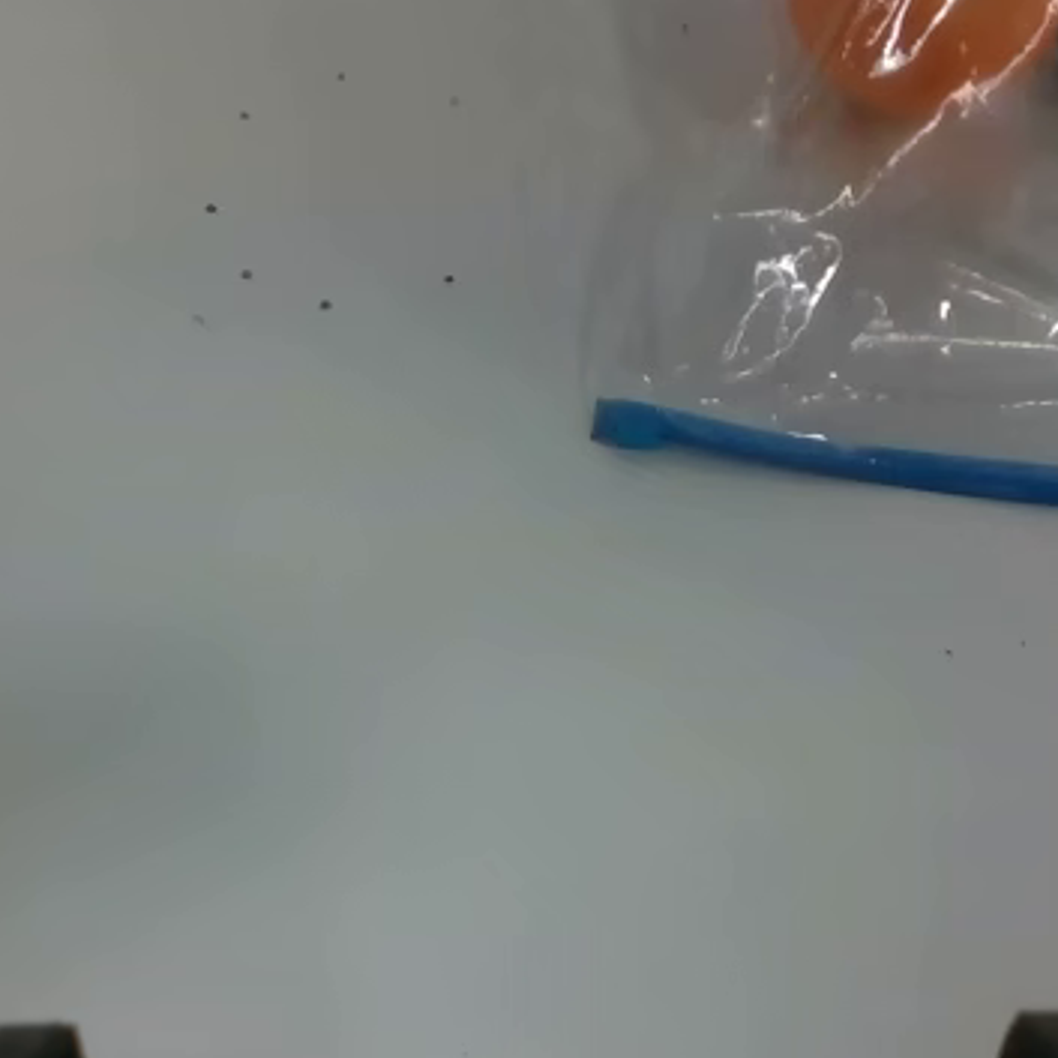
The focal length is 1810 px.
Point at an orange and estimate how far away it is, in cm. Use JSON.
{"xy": [903, 43], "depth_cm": 50.1}
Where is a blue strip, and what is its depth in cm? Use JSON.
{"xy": [624, 424], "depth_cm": 45.8}
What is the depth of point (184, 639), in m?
0.43
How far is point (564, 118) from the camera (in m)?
0.50
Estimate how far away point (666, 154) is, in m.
0.50
